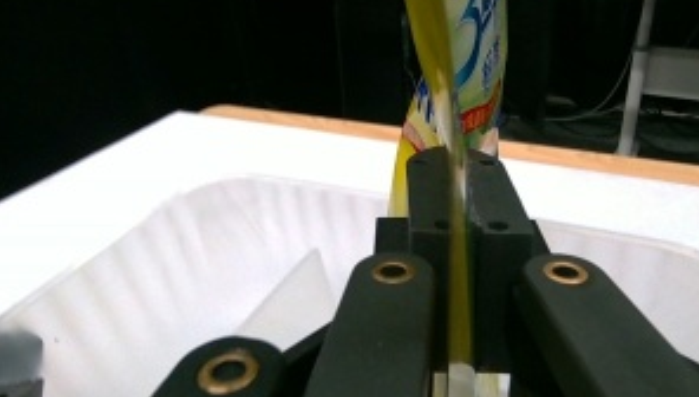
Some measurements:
Which is farther away in this picture, point (x=38, y=230) or point (x=575, y=131)?
=> point (x=575, y=131)
what is distance of point (x=86, y=88) to the camera
Roughly is fine. Write numbers in words.
=> one thousand one hundred fifty-two millimetres
Checking: how far is point (x=263, y=313) from my camera right now? Roughly is fine. Write numbers in words.
=> two hundred twenty millimetres
